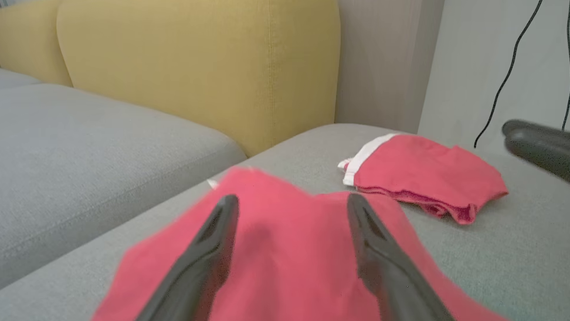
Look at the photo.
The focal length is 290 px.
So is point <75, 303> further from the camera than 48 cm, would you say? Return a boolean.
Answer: False
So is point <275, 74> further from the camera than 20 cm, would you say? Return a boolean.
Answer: True
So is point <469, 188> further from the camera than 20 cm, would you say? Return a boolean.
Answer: True
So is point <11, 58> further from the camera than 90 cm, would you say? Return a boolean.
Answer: True
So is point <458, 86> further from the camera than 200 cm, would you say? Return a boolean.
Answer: False
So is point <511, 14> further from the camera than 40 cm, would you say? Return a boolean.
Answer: True
